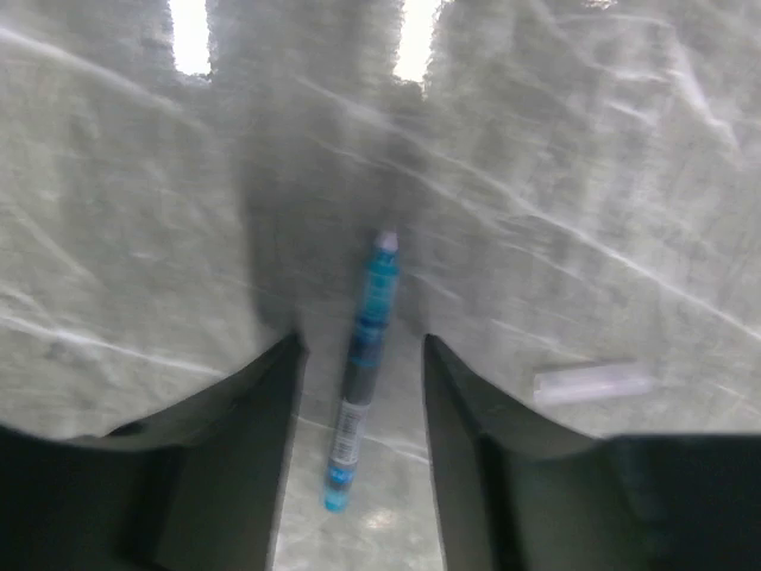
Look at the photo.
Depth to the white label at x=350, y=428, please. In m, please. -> 0.163 m
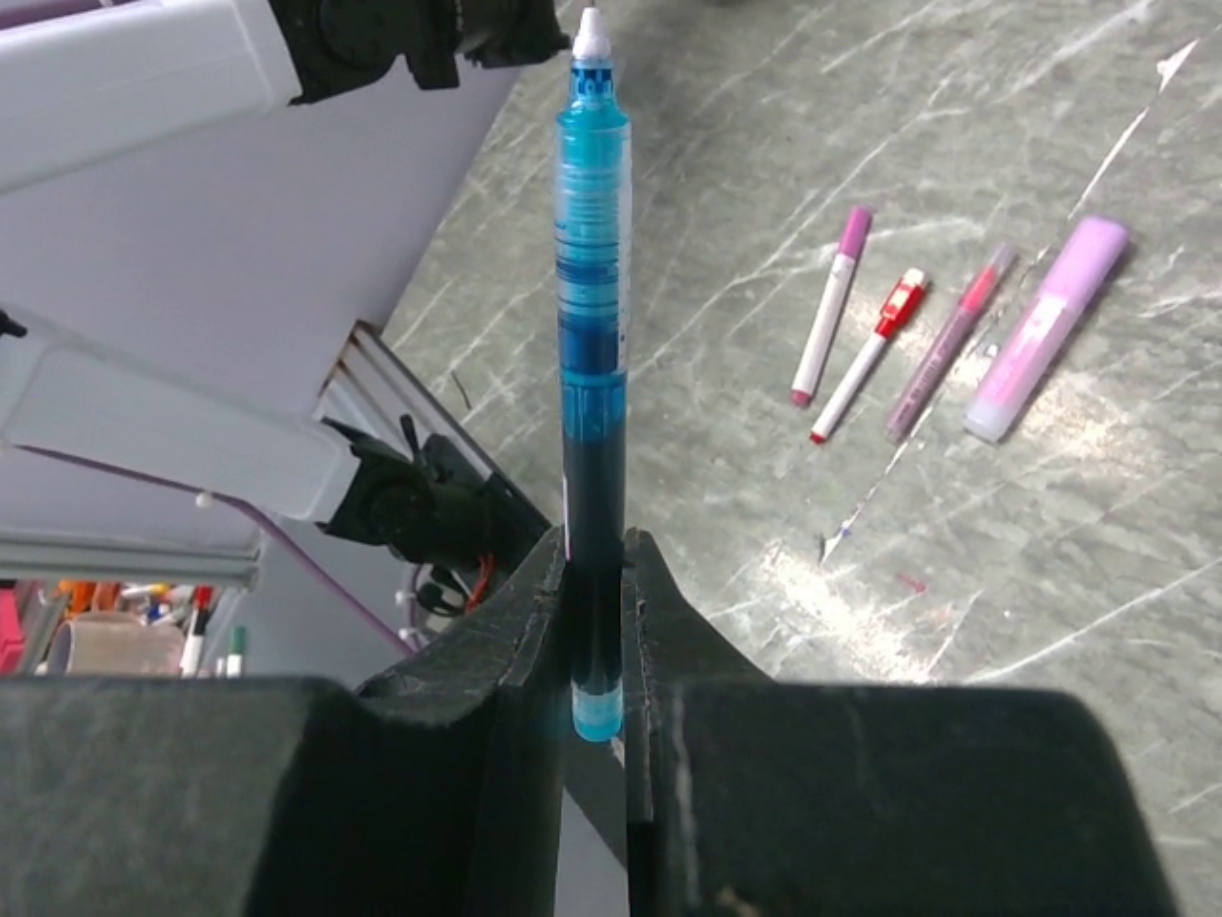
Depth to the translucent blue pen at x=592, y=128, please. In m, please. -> 0.086 m
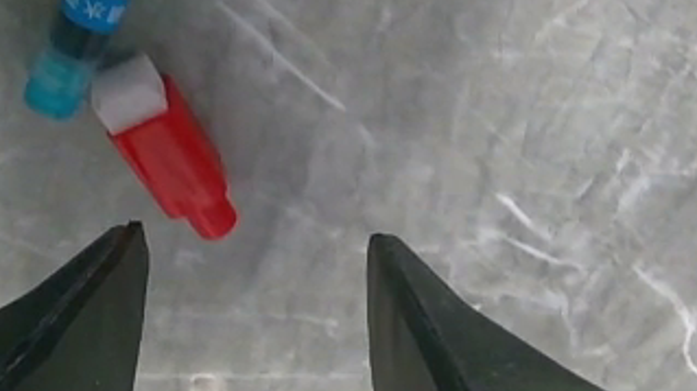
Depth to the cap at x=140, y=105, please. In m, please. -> 0.147 m
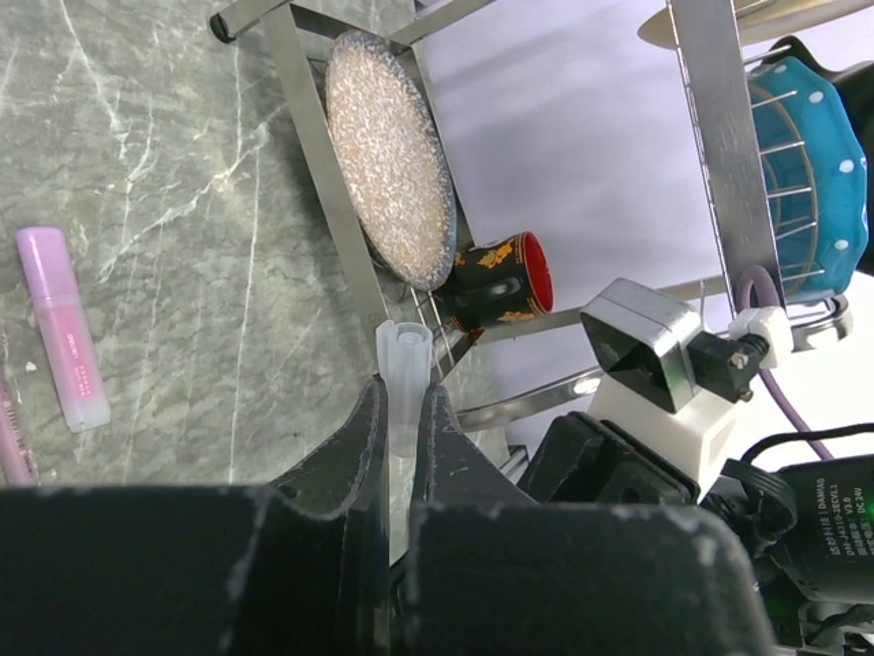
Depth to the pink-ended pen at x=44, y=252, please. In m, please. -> 0.296 m
